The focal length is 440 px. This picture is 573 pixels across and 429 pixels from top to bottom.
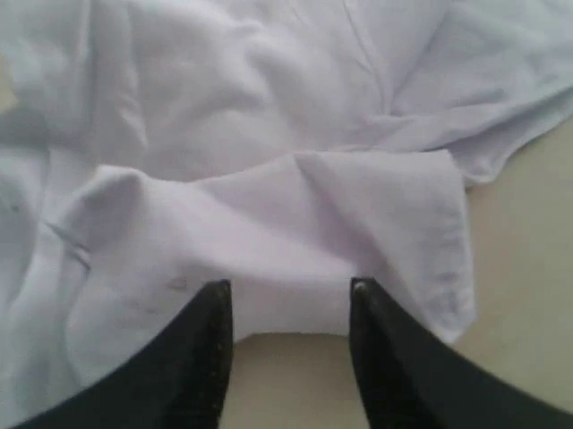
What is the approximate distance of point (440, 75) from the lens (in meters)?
0.207

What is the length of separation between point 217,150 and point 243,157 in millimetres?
14

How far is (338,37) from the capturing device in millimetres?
218

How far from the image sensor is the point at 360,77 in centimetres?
20.8

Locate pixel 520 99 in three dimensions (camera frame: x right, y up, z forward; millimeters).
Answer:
(107, 43, 202)

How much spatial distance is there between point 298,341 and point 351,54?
13.9 cm

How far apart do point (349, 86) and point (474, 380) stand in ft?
0.521

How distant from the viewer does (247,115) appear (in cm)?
20.6

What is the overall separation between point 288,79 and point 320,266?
9.3 centimetres

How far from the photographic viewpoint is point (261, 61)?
8.41 inches

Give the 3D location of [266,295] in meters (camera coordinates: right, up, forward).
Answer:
(-0.007, -0.037, 0.162)

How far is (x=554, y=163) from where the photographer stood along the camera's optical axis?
216mm

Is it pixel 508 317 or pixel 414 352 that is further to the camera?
pixel 508 317

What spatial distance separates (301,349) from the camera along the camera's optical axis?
207mm

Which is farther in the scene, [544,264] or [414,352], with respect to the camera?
[544,264]

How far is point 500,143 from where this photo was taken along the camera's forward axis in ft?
0.717

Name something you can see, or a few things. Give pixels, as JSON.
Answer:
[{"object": "sleeve hem", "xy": [451, 232]}]

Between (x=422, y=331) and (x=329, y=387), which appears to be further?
(x=329, y=387)
